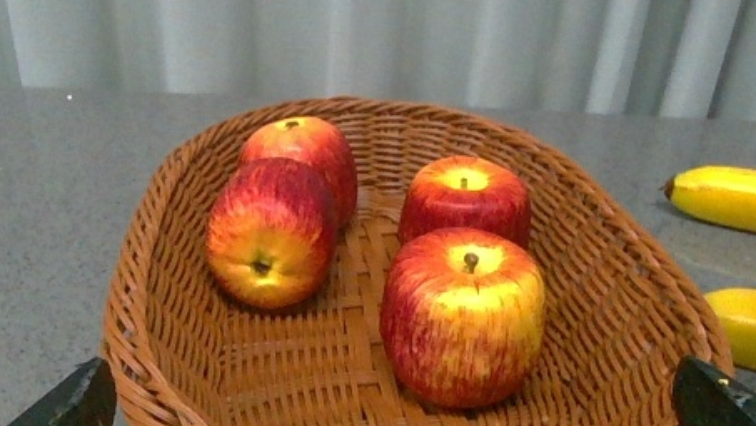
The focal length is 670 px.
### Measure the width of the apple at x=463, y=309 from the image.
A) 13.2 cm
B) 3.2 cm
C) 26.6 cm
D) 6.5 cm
D

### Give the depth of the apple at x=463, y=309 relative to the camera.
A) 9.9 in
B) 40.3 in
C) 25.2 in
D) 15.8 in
A

